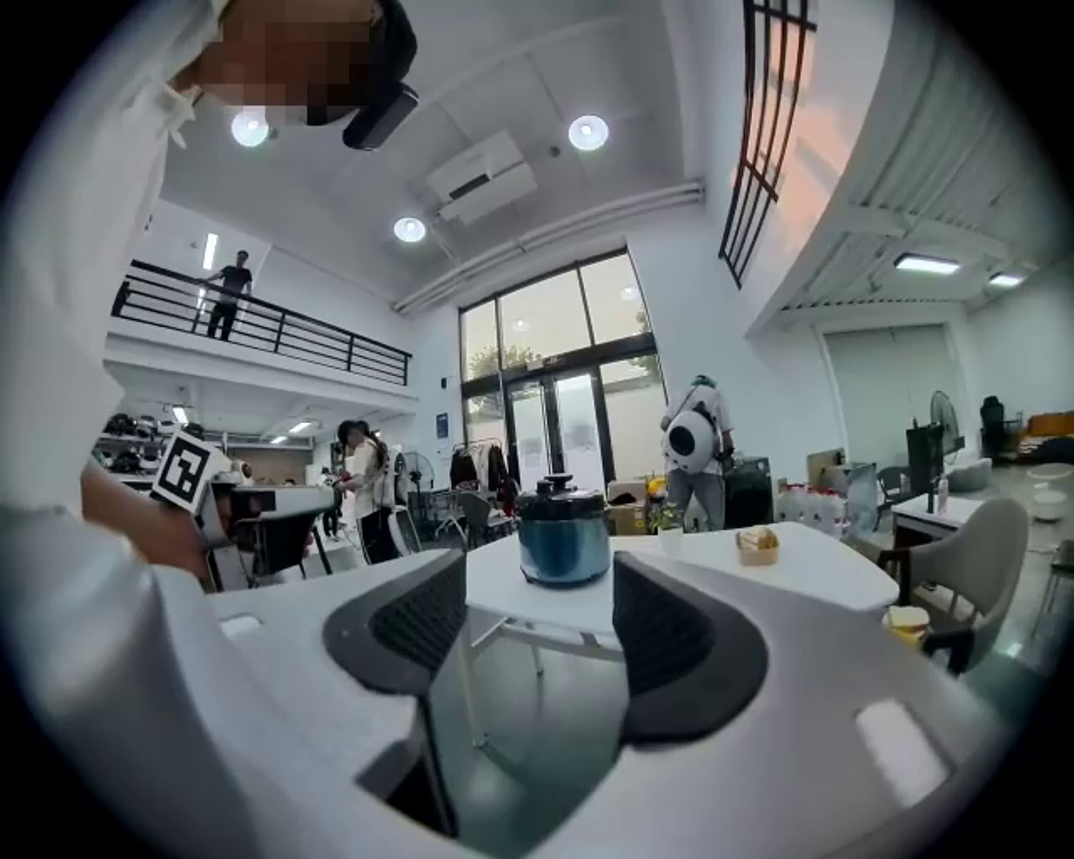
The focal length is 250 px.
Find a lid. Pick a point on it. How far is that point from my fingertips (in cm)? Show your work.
Where the fingertips would meet: pixel (519, 550), depth ≈ 10.7 cm
Lid: pixel (557, 502), depth ≈ 58.4 cm
Forward = object depth − fingertip depth = 58.4 − 10.7 = 47.7 cm
Right of the fingertips ≈ 6.1 cm
Down from the fingertips ≈ 11.5 cm
Distance = √(forward² + right² + down²) = √(47.7² + 6.1² + 11.5²) = 49.4 cm
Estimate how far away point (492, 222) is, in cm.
421.5
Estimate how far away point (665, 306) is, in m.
3.212
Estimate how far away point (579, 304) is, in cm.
408.9
